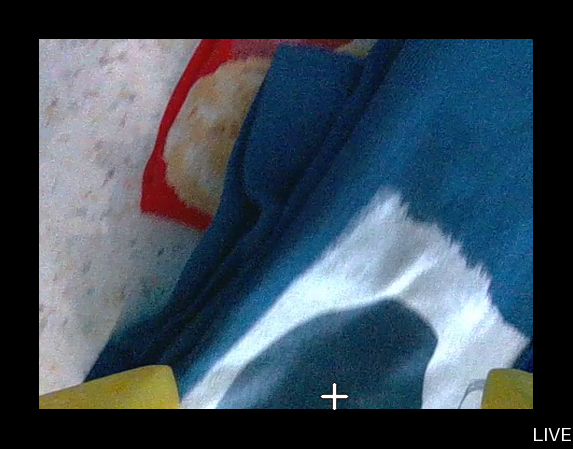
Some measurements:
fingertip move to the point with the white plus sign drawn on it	right 0 cm, then down 2 cm, then forward 1 cm
